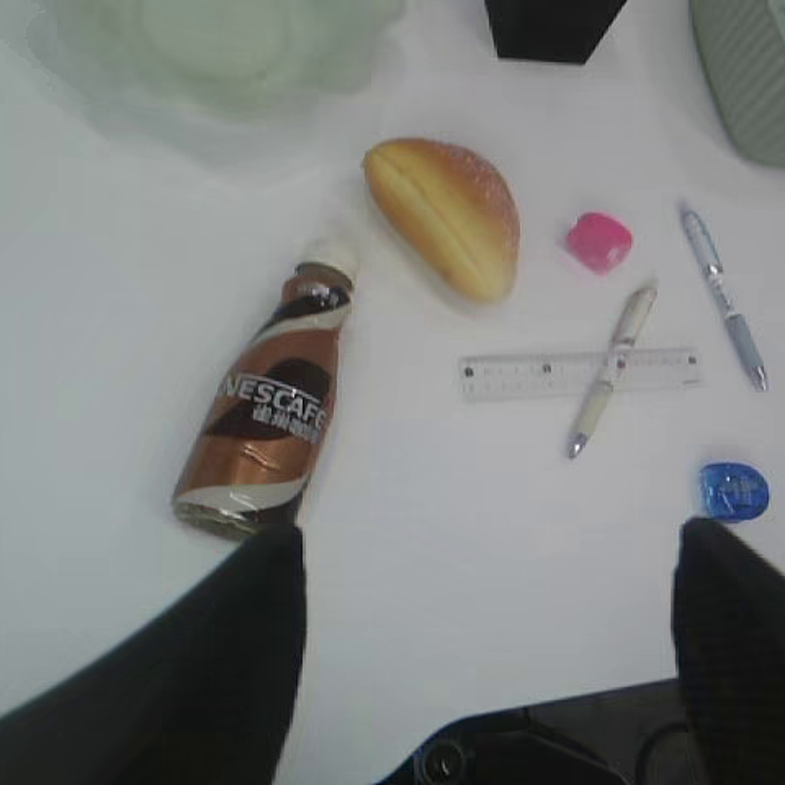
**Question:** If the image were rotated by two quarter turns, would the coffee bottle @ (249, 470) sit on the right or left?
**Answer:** right

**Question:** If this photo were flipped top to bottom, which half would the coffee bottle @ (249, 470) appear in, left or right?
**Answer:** left

